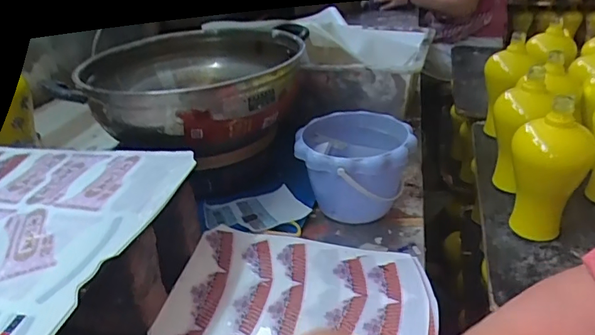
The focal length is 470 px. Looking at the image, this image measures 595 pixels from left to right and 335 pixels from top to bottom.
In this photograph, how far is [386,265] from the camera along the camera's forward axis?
563 mm

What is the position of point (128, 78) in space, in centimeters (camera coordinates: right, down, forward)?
(-31.0, -16.4, 85.6)

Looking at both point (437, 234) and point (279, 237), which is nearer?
point (279, 237)

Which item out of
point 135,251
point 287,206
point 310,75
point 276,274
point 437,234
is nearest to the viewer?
point 135,251

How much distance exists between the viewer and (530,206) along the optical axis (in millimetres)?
708

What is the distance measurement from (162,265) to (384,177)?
10.96 inches

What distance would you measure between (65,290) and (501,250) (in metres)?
0.572

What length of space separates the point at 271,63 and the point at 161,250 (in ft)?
1.394

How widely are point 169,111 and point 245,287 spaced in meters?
0.231

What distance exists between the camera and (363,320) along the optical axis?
489mm

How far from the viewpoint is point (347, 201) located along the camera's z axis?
1.996 feet

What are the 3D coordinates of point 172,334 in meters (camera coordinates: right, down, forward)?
(-0.129, 0.172, 0.481)

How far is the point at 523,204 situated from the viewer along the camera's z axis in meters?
0.705

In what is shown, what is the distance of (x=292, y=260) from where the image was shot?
0.574m

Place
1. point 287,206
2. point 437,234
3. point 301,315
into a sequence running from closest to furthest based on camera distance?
1. point 301,315
2. point 287,206
3. point 437,234

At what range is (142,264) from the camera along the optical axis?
0.449 metres

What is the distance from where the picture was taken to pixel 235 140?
631 mm

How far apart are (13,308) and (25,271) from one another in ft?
0.146

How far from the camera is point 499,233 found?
72.1 centimetres

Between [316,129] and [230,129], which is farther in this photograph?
[316,129]

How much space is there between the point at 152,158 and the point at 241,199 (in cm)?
19.2

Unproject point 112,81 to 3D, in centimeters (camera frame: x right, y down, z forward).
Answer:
(-34.3, -15.9, 86.9)

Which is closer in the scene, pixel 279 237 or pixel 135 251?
pixel 135 251
